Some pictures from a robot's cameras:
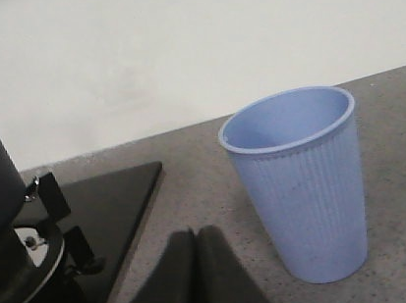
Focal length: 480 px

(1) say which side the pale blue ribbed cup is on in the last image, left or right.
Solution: right
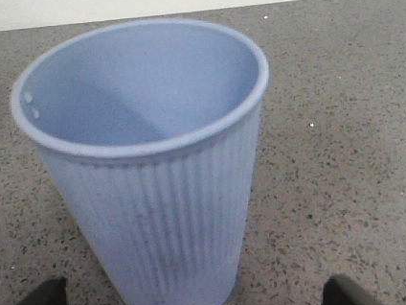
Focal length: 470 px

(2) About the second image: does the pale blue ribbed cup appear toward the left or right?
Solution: left
